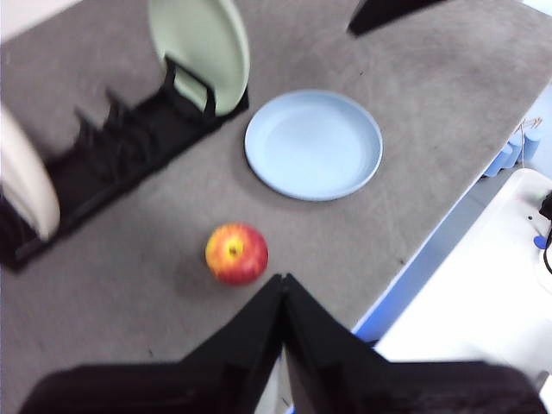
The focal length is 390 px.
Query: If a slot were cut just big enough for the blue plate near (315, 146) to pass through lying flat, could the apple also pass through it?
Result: Yes.
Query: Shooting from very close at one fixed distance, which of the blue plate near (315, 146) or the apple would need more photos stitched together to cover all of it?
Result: The blue plate.
